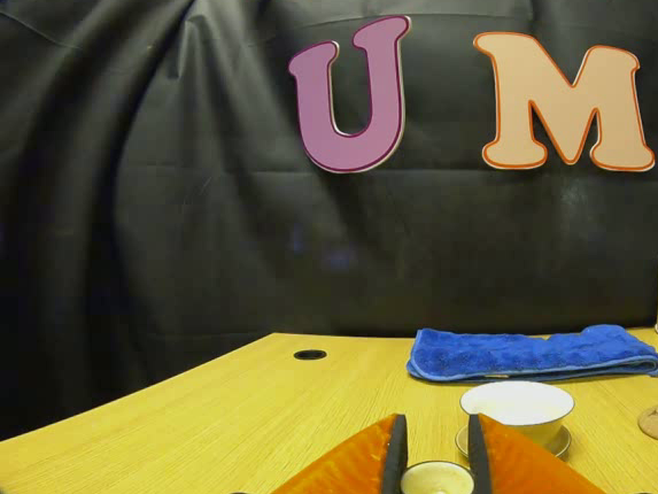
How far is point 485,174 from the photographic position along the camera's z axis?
578mm

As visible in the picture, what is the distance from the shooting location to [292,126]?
70.7 cm

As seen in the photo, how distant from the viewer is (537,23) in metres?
0.522

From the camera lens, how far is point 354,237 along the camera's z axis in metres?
0.680

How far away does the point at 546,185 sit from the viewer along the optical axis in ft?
1.782

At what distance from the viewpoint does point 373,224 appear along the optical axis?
25.96 inches

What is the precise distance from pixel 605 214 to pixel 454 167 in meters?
0.289

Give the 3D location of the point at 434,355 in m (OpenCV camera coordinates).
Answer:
(0.128, 0.158, 0.441)

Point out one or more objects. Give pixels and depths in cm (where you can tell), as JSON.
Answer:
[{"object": "uncovered cream ceramic teacup", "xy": [518, 407], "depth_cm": 22.7}, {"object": "yellow wooden table", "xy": [167, 446], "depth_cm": 26.3}, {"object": "folded blue towel", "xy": [535, 353], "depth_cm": 37.6}, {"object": "small round glazed teacup lid", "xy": [435, 487]}]

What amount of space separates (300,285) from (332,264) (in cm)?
8.2

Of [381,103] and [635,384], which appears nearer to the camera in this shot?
[635,384]

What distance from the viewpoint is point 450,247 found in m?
0.617

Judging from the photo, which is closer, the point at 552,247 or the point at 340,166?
the point at 552,247

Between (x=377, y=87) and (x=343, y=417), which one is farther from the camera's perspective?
(x=377, y=87)

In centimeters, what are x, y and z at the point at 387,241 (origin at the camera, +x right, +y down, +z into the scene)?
(10.3, -1.0, 65.5)

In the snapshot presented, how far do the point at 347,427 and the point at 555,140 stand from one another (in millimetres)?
582

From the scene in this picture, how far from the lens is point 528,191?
55.5cm

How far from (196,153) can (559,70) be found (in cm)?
70.9
